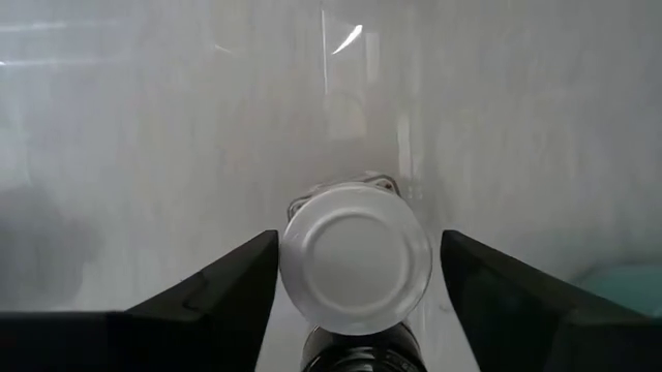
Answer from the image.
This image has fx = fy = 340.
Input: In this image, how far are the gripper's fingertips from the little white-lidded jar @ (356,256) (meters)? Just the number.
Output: 0.011
